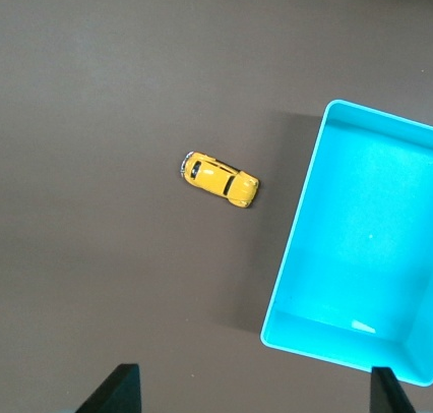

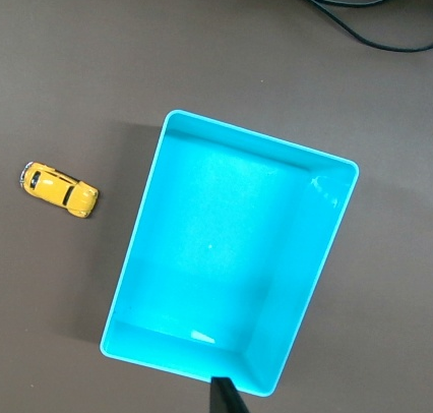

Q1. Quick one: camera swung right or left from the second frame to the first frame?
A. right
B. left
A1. B

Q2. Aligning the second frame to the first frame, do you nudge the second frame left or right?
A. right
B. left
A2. A

